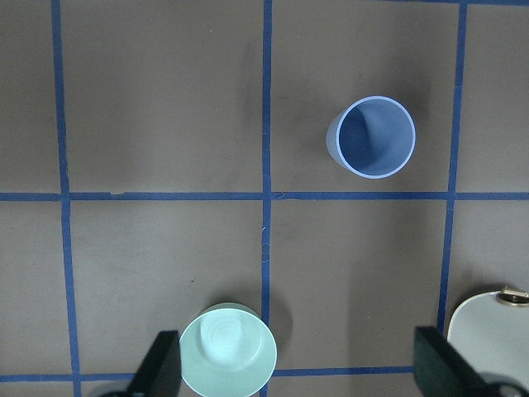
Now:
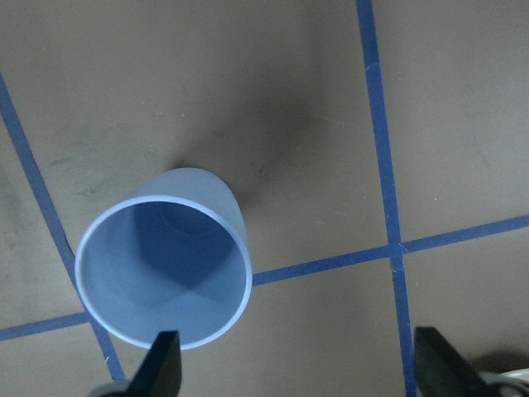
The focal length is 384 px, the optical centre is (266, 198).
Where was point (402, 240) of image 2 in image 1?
[456, 190]
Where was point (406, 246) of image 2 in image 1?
[457, 195]
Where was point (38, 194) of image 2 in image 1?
[264, 113]
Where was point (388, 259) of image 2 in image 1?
[446, 201]
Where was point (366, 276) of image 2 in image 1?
[431, 209]
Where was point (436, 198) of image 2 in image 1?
[478, 169]
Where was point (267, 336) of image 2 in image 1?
[364, 236]
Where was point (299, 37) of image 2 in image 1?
[425, 64]
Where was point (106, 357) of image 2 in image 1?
[262, 227]
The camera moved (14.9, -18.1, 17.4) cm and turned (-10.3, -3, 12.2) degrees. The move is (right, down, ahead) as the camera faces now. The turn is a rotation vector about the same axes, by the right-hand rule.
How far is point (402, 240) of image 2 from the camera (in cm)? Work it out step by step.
Same point in image 1: (456, 190)
Lens distortion: small
With the camera's turn undone = (456, 190) rotated by (10.3, 3, -12.2) degrees = (474, 74)
Parallax in y = 74 - 240 = -166 px
Pixels from centre = 74 - 198 = -124 px
Depth = (focal length · move down - pixels from centre · move ahead) / parallax = (384 · (-18.1) - (-124) · 17.4) / (-166) = (-6950.4 - (-2157.6)) / (-166) = -4792.8 / (-166) = 28.9 cm
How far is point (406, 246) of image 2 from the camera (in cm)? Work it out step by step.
Same point in image 1: (457, 195)
Lens distortion: small
With the camera's turn undone = (457, 195) rotated by (10.3, 3, -12.2) degrees = (476, 79)
Parallax in y = 79 - 246 = -167 px
Pixels from centre = 79 - 198 = -119 px
Depth = (focal length · move down - pixels from centre · move ahead) / parallax = (384 · (-18.1) - (-119) · 17.4) / (-167) = (-6950.4 - (-2070.6)) / (-167) = -4879.8 / (-167) = 29.2 cm
